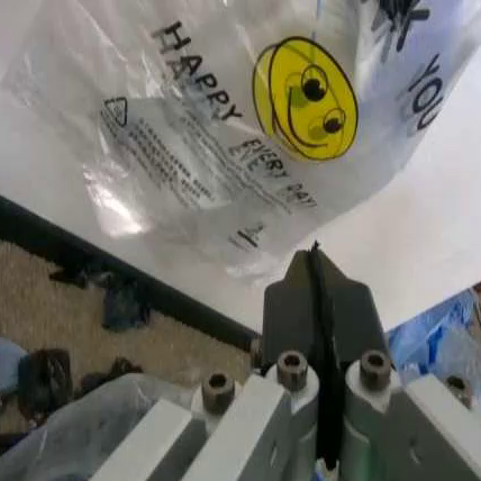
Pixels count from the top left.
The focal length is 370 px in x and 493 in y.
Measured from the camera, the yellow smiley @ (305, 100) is 28.4 centimeters away.
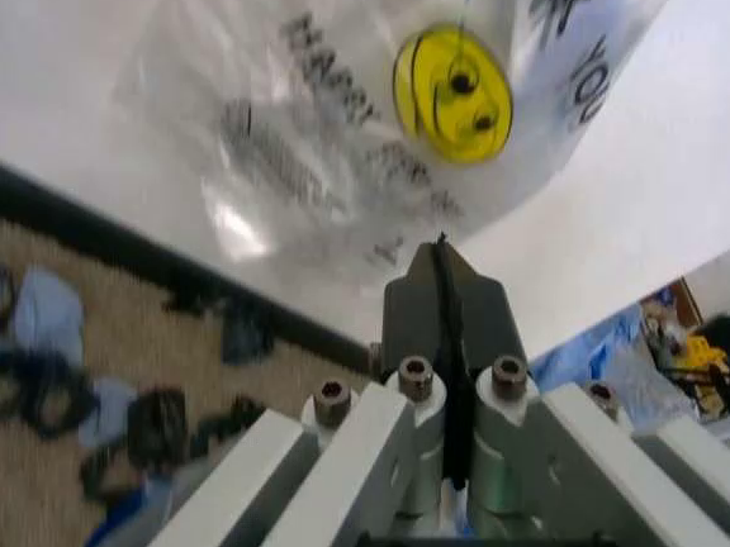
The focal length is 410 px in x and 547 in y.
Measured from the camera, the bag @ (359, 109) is 27.7 centimeters away.
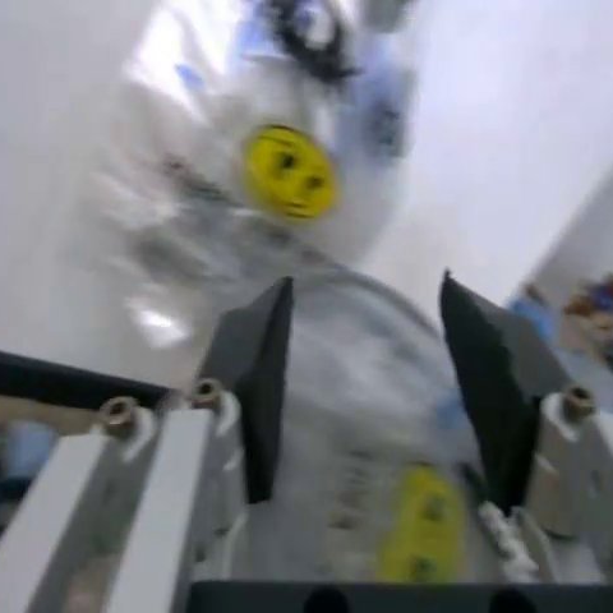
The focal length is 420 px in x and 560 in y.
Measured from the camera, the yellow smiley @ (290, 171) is 40.5 centimeters away.
